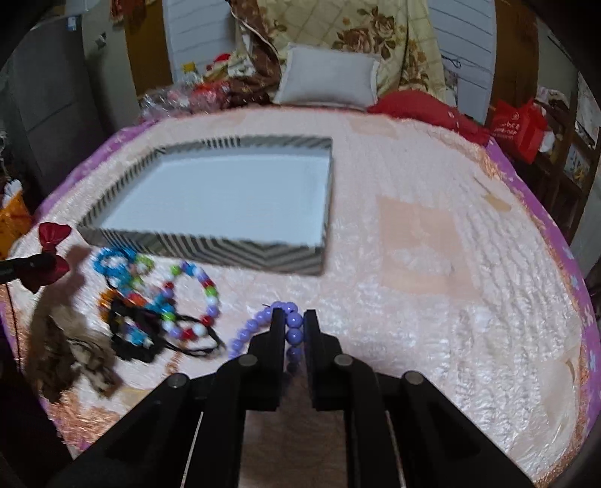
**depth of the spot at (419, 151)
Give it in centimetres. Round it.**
Around 37 centimetres.

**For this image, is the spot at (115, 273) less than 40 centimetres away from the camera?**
Yes

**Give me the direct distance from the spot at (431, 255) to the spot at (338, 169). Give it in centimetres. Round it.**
Just about 18 centimetres.

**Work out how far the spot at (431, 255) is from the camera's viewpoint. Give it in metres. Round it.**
It's about 0.20 metres away.

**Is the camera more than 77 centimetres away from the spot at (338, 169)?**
No

